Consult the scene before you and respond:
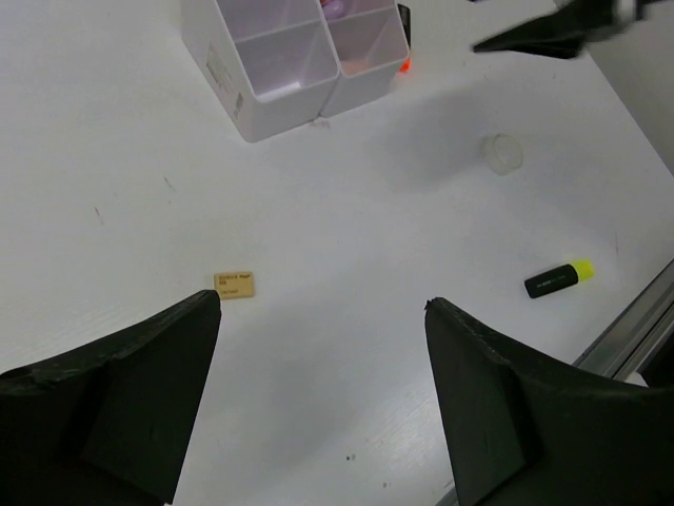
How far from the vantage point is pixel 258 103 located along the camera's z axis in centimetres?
35.8

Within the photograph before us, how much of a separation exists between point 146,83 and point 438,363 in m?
0.40

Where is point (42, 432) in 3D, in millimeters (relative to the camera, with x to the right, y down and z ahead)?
(-45, 27, 62)

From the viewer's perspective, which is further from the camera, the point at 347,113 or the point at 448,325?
the point at 347,113

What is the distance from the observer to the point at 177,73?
1.357 ft

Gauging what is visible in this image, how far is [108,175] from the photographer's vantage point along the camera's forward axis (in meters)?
0.36

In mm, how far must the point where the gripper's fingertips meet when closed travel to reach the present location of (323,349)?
244

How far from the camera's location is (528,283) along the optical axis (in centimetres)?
49.1

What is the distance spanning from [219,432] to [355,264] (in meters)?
0.20

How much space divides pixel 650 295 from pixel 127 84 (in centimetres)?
70.1

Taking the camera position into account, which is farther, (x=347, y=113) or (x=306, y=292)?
(x=347, y=113)

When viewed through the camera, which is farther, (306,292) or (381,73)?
(381,73)

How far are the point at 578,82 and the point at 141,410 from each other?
30.90 inches

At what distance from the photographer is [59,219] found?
33.6 centimetres

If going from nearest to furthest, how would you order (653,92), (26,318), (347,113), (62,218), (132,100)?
(26,318) → (62,218) → (132,100) → (347,113) → (653,92)

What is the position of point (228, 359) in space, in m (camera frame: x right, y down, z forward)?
(-0.093, 0.088, 0.351)

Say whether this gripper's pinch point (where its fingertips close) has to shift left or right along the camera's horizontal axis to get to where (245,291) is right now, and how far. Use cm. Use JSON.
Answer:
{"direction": "left", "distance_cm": 7.4}

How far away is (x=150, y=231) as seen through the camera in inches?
14.13

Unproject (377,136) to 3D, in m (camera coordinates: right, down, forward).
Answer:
(0.047, -0.140, 0.481)

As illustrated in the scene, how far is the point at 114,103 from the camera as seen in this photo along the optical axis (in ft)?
1.25

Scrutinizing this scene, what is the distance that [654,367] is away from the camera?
1.734 ft

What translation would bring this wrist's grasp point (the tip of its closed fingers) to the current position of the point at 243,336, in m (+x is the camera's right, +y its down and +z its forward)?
(-0.075, 0.053, 0.212)

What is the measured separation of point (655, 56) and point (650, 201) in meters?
0.25

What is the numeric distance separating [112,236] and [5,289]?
0.08m

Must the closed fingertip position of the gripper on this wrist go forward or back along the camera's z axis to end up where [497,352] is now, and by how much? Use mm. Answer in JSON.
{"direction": "back", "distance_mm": 59}

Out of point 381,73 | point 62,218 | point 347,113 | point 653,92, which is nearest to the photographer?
point 62,218

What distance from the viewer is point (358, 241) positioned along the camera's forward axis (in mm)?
430
